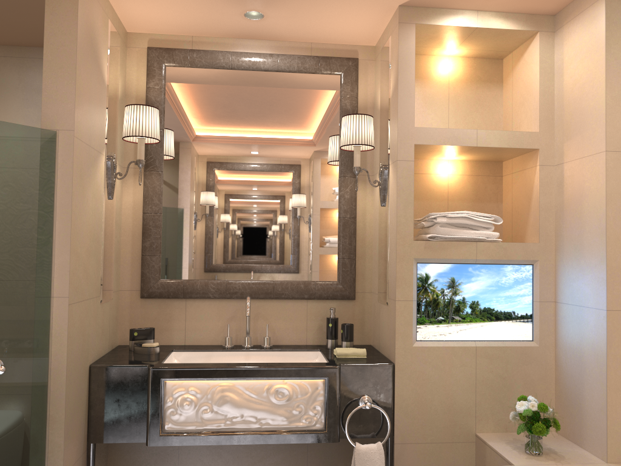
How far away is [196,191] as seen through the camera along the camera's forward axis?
283cm

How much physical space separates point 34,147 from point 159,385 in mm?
3263

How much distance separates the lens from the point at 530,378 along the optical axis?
2.49 m

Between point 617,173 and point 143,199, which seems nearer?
point 617,173

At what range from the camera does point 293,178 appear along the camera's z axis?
2.89 metres

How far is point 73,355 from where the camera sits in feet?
6.85

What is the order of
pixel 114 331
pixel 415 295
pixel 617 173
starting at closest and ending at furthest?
1. pixel 617 173
2. pixel 415 295
3. pixel 114 331

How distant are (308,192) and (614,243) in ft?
4.78

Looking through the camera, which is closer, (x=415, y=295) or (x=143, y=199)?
(x=415, y=295)

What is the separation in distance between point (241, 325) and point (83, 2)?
1664 millimetres

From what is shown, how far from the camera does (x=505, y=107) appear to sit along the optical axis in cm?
289

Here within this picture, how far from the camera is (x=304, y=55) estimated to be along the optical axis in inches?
115

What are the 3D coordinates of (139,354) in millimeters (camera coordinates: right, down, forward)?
(-811, 573, 2547)

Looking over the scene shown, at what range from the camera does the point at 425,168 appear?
286cm

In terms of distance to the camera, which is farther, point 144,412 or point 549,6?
point 549,6

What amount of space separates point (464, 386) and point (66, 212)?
185 cm

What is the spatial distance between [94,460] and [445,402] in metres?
1.55

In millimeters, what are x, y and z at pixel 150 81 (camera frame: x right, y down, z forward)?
(-838, -791, 2810)

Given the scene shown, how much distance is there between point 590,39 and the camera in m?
2.28

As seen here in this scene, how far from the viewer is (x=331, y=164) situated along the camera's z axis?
2.91m

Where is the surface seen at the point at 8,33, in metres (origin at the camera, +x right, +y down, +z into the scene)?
(-1.62, -1.07, 2.88)

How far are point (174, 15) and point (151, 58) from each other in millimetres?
289

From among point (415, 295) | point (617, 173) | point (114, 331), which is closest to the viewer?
point (617, 173)
